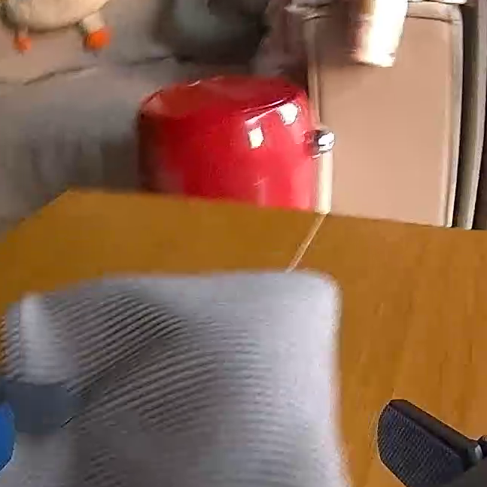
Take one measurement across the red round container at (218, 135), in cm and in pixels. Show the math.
True span ≈ 23.6 cm
Edges: (138, 130), (317, 146)
Span in pixels = sqrt((317 - 138)^2 + (146 - 130)^2) = 180 px
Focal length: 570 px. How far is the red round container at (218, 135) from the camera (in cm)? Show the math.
Distance = focal length * true span / span in pixels = 570 * 23.6 / 180 = 74.7 cm
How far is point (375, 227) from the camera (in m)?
0.427
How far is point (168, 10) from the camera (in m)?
1.499
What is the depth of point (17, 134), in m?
1.201
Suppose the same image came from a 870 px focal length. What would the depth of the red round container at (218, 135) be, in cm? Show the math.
Distance = focal length * true span / span in pixels = 870 * 23.6 / 180 = 114.1 cm
